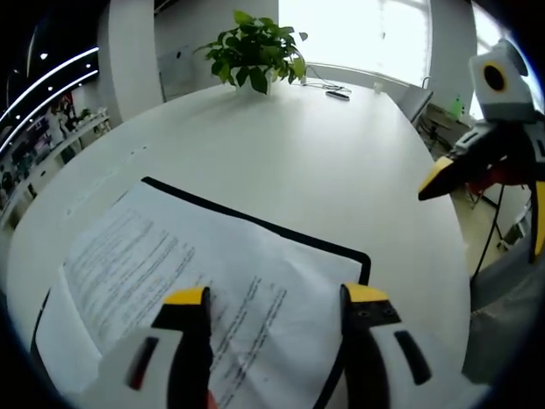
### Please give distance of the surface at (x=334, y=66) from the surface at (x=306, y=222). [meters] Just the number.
2.205

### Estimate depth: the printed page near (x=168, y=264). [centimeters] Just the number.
13.3

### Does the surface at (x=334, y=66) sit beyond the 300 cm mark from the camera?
No.

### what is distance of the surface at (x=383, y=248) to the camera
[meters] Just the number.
0.149

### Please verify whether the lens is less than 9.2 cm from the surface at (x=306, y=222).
No.

